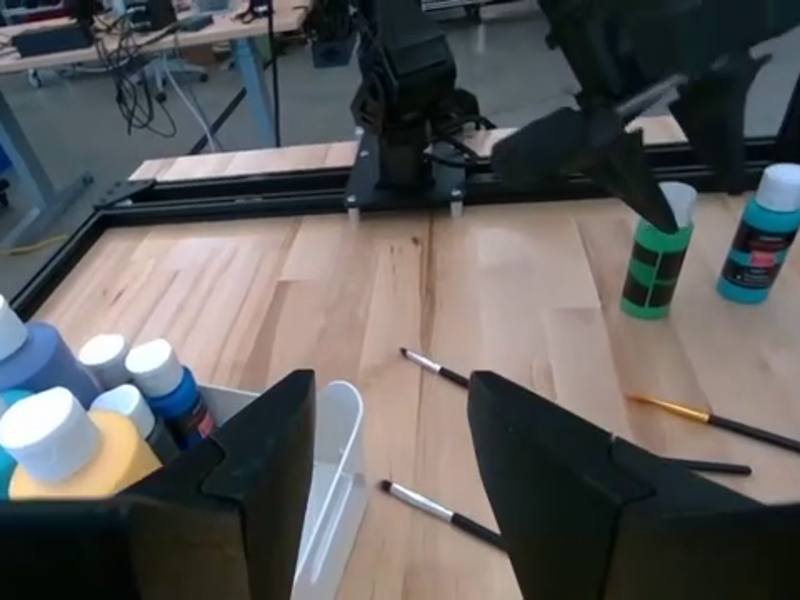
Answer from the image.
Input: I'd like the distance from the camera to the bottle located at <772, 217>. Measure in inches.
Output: 14.1 inches
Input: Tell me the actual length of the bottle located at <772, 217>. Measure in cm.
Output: 10.0 centimeters
